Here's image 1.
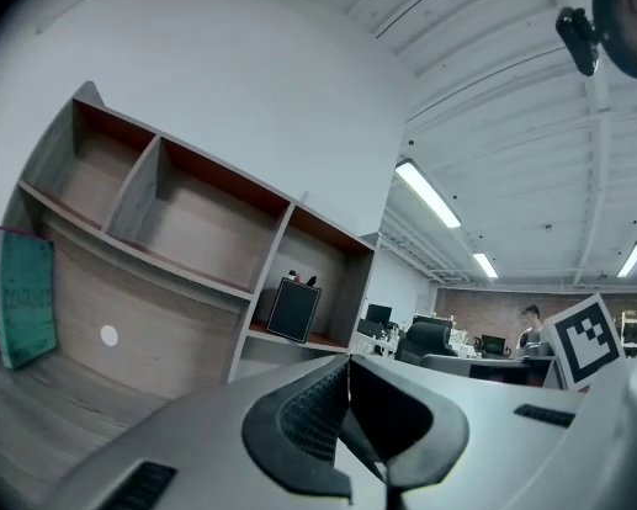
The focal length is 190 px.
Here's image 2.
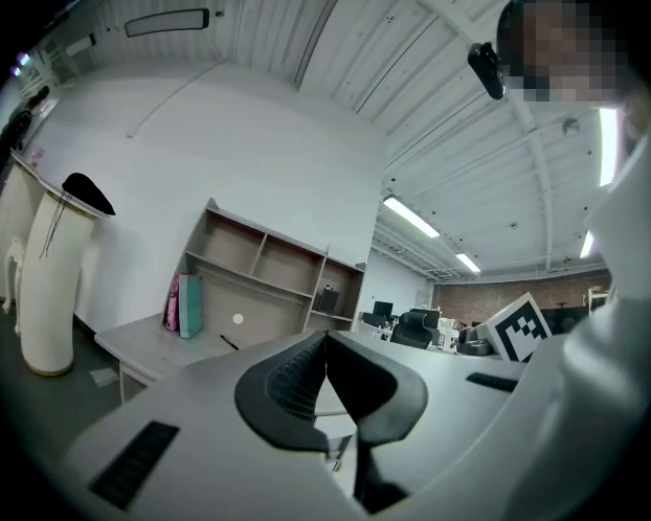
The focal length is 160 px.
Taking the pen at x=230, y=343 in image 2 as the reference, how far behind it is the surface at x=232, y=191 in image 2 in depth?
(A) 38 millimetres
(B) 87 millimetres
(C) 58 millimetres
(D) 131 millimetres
(D)
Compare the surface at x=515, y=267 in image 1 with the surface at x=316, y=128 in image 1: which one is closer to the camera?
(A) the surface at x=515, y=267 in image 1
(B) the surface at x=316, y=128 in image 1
(B)
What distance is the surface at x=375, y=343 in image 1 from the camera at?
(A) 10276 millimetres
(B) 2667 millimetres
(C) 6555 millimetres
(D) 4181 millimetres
(B)
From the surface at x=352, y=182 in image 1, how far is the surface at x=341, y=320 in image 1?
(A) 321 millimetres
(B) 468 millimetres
(B)
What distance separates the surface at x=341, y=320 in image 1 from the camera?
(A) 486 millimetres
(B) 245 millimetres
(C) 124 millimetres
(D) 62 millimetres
(A)
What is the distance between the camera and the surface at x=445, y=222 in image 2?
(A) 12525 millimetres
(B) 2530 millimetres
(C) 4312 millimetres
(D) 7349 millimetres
(B)
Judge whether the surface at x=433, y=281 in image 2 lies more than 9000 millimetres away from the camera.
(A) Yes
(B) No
(B)
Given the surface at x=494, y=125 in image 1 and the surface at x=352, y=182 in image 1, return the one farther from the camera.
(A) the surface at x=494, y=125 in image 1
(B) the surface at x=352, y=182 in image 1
(A)
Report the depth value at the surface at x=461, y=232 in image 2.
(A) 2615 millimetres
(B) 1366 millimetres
(A)
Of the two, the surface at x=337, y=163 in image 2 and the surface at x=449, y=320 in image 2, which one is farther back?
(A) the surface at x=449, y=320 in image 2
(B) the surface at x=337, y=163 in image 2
(A)
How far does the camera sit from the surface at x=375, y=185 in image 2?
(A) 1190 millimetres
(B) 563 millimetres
(A)
